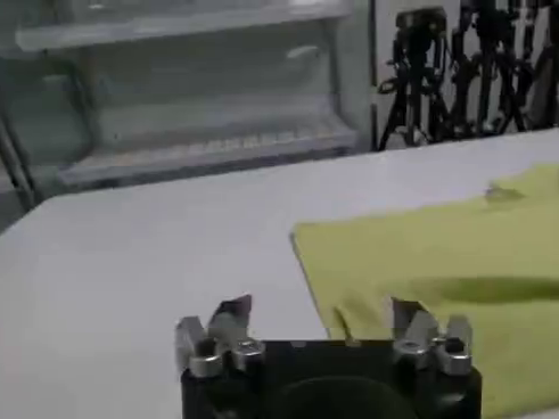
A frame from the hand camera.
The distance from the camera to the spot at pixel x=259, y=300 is 0.35 m.
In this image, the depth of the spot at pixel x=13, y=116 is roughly 0.97 m.
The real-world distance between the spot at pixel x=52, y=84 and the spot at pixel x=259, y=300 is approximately 1.20 m.
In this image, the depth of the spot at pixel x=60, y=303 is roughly 0.39 m.
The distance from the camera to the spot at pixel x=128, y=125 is 1.44 m.
